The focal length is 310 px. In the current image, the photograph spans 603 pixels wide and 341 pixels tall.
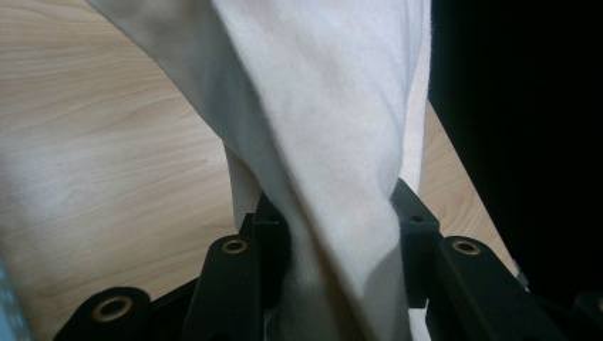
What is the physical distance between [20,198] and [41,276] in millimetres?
57

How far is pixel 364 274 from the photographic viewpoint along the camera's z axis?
65 mm

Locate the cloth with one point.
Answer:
(334, 142)

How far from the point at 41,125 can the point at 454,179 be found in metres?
0.496

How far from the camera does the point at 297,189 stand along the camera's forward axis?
0.223ft

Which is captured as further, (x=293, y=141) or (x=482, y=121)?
(x=482, y=121)

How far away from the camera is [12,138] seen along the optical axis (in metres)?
0.223

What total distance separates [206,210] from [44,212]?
11.4cm

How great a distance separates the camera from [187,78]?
3.52 inches

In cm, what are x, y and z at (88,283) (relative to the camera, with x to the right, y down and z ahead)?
(-15.0, 8.0, 21.7)

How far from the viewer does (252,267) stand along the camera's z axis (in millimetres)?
62

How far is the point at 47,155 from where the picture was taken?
230 mm

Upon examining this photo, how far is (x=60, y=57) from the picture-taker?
0.257 meters

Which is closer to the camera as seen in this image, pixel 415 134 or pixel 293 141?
pixel 293 141

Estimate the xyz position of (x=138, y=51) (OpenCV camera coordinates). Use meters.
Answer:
(-0.155, -0.113, 0.292)

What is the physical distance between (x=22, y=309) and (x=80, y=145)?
4.64 inches

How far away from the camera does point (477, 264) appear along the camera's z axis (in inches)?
2.44

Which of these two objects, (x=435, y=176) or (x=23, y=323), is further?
(x=435, y=176)
